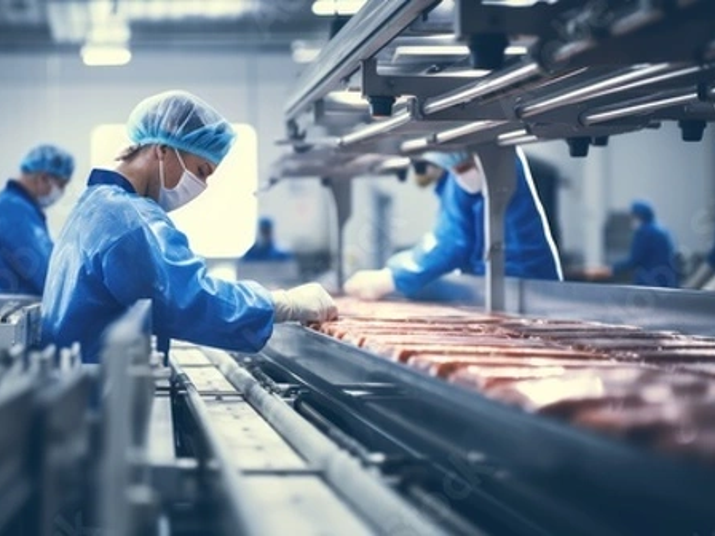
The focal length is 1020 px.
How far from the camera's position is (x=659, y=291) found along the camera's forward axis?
2882 millimetres

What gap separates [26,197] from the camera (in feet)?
16.6

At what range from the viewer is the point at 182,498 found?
5.55 feet

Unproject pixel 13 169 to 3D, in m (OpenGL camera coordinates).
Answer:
(-3.28, 0.94, -9.59)

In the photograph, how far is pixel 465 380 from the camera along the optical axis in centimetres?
170

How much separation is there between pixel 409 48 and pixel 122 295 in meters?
1.05

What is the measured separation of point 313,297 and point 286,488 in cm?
131

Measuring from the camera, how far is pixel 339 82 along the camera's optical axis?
2941 mm

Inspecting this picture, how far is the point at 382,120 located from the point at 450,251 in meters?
1.19

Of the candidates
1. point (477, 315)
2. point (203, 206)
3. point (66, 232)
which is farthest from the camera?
point (203, 206)

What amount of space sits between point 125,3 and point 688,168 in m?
5.73

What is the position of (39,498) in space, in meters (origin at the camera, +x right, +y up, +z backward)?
(-0.39, -0.28, -1.24)

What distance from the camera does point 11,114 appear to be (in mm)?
9606

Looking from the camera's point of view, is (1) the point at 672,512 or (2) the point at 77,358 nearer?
(1) the point at 672,512

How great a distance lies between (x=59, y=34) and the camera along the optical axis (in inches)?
369

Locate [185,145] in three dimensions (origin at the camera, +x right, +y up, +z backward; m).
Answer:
(-0.48, 0.34, -2.85)

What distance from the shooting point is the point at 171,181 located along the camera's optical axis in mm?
2901

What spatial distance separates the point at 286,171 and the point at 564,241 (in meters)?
6.23

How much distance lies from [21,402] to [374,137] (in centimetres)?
233

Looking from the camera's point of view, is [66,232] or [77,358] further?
[66,232]

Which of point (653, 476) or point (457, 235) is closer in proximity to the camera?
point (653, 476)

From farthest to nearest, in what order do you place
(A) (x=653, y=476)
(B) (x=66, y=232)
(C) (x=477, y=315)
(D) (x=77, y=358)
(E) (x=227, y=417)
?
1. (C) (x=477, y=315)
2. (B) (x=66, y=232)
3. (E) (x=227, y=417)
4. (D) (x=77, y=358)
5. (A) (x=653, y=476)

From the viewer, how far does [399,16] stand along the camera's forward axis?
2055mm
